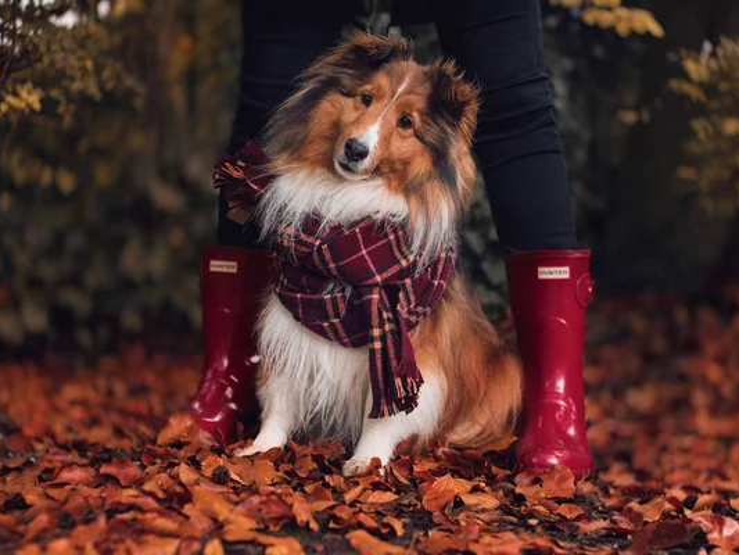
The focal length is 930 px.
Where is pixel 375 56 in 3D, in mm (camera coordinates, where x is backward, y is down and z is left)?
(-2520, -601, -15)

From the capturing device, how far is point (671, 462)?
11.2ft

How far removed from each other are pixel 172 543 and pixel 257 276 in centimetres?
116

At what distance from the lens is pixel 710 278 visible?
6.13 meters

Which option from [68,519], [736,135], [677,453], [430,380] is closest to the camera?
[68,519]

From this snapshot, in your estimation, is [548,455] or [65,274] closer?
[548,455]

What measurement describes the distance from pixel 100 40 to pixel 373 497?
2.12 m

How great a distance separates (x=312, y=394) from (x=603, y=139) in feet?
14.1

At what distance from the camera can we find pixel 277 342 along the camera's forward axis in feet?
8.55

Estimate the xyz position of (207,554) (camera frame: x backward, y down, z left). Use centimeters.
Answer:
(-189, 56, 33)

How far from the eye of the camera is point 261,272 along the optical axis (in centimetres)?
294

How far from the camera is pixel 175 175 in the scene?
17.4 feet

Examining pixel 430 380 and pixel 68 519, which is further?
pixel 430 380

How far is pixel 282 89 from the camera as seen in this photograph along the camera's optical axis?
288cm

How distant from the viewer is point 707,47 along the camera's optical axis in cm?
436

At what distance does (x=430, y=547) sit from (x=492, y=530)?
22cm

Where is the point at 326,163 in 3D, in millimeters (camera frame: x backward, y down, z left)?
(-2541, -313, 118)

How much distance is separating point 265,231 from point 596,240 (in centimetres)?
415

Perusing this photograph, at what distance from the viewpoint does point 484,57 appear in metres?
2.69

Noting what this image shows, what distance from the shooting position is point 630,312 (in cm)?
590

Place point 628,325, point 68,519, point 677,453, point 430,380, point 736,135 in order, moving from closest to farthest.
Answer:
point 68,519 < point 430,380 < point 677,453 < point 736,135 < point 628,325

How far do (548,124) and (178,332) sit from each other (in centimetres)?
340

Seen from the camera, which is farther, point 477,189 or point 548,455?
point 477,189
